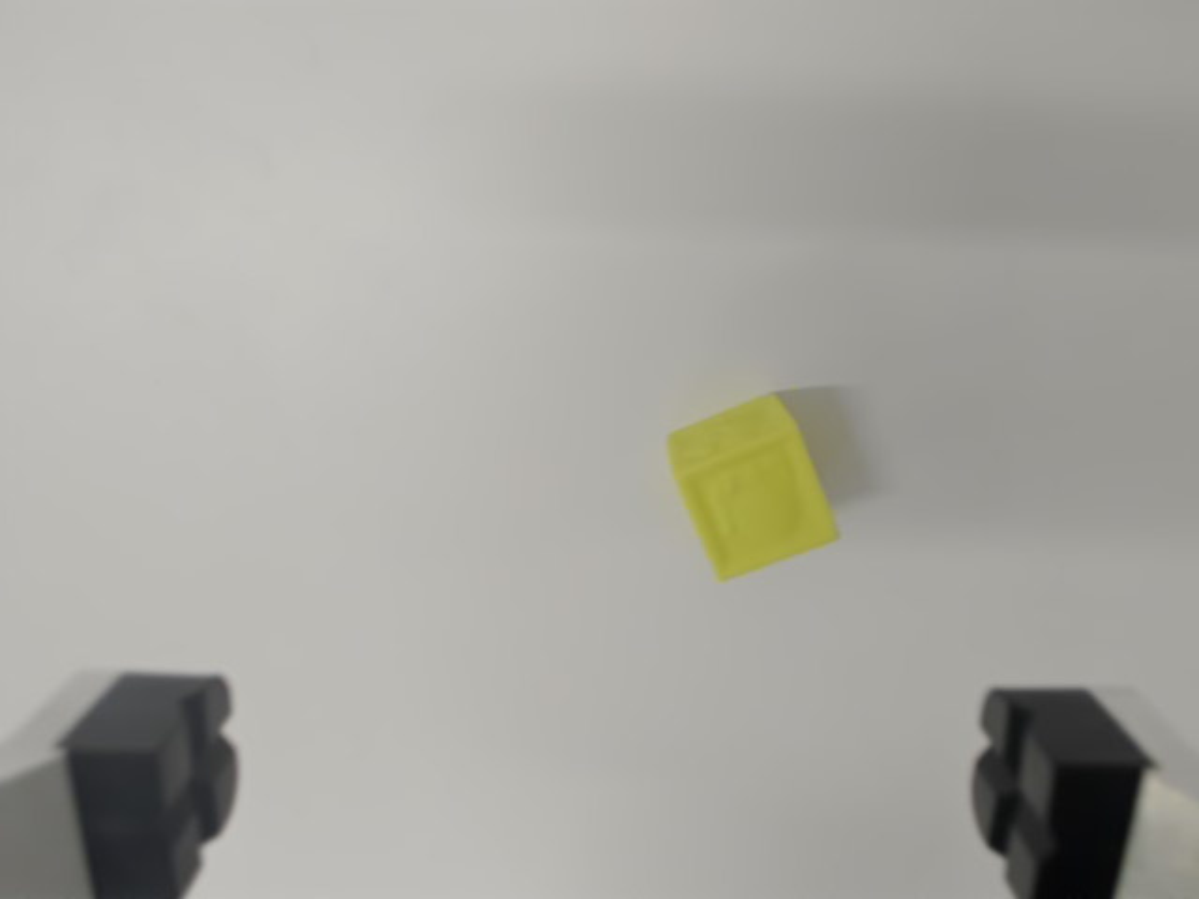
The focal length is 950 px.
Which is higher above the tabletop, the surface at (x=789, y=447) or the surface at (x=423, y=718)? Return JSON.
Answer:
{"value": "surface at (x=789, y=447)"}
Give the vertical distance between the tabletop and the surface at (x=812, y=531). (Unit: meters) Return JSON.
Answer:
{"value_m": 0.049}
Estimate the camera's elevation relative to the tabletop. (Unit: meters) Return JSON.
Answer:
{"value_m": 0.419}
